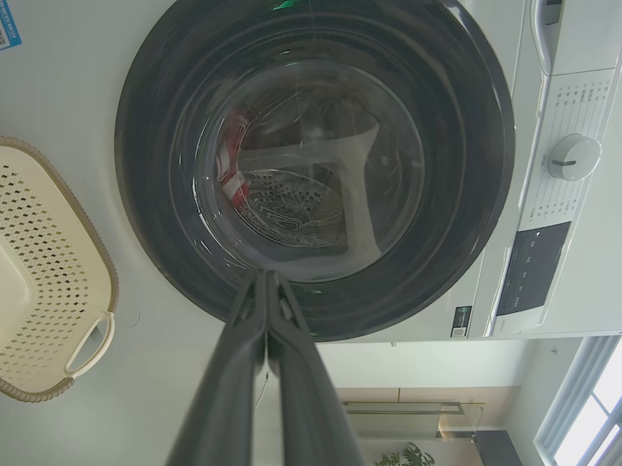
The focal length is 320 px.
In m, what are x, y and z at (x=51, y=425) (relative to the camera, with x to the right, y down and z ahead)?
(-0.435, 0.326, 0.451)

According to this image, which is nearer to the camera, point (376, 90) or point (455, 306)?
point (376, 90)

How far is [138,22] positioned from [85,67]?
80 mm

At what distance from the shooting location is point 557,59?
1.116 ft

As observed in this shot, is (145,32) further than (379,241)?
No

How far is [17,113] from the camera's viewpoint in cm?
33.4

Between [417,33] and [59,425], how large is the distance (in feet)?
2.499

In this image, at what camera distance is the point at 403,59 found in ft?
1.077

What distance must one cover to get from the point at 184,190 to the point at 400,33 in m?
0.292

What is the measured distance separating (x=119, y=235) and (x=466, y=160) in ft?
1.454

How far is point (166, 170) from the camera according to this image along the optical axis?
14.47 inches

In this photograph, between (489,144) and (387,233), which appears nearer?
(489,144)

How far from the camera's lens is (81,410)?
1.722 feet

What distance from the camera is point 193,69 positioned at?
326 mm

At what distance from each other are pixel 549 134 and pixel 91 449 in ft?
2.891

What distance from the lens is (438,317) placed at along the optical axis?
0.486 m

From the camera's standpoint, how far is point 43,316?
1.331 ft

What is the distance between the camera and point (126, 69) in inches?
12.97

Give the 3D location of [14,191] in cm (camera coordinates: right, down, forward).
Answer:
(-35.7, -5.2, 33.3)

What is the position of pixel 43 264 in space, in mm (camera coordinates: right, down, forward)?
(-377, 44, 394)

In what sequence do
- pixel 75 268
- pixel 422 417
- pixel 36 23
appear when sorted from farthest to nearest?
pixel 422 417, pixel 75 268, pixel 36 23

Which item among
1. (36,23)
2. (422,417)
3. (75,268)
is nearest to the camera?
(36,23)

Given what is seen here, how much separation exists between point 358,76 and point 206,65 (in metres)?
0.168
